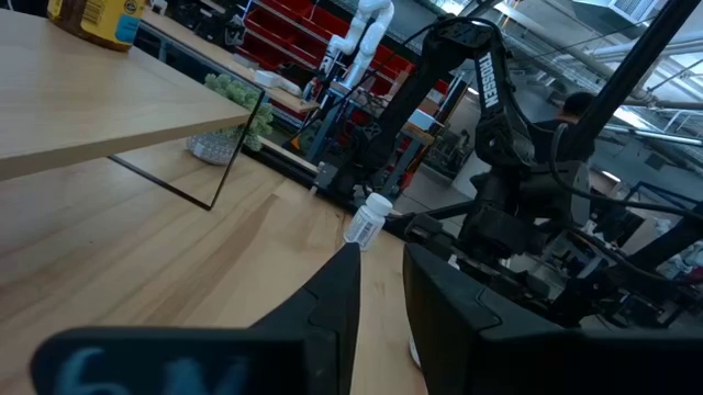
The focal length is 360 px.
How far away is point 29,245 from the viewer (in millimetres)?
293

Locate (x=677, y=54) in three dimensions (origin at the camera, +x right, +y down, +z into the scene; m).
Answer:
(2.924, -1.324, 3.187)

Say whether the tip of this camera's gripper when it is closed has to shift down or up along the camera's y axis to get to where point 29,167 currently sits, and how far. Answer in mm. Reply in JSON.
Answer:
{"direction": "up", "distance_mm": 34}

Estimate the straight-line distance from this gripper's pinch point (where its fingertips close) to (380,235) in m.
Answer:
0.626

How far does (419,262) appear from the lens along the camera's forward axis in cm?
9.1

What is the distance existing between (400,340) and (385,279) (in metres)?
0.137

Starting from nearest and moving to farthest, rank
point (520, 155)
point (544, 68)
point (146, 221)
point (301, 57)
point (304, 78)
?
point (146, 221) → point (520, 155) → point (304, 78) → point (301, 57) → point (544, 68)

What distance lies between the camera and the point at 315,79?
241.9 centimetres

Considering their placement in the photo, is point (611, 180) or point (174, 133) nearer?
point (174, 133)

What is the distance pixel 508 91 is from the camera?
0.508 metres

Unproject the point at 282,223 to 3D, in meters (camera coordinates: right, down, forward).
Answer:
(-0.112, 0.036, 0.562)

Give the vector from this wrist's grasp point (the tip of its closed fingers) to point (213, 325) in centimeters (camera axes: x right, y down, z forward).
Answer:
(-13.6, 9.3, 20.9)

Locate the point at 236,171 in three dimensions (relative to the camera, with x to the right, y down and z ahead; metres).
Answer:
(-0.212, -0.052, 0.643)

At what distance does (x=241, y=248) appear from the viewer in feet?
1.458

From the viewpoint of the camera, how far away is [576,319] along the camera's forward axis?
2.469 ft

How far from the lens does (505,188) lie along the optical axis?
463mm

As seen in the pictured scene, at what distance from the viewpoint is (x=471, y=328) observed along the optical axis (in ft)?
0.201

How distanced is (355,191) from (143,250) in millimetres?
469

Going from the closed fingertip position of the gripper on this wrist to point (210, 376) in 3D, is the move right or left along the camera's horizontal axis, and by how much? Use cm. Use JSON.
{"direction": "left", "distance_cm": 2.4}

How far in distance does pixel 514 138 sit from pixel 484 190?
7.6 centimetres

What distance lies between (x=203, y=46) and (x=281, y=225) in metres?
2.122

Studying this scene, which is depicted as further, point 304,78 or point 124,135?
point 304,78

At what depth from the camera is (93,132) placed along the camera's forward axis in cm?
20.5

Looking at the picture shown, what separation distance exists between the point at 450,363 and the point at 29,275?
33.5cm

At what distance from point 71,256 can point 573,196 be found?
1.660ft

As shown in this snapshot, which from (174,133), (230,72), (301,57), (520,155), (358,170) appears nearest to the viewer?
(174,133)
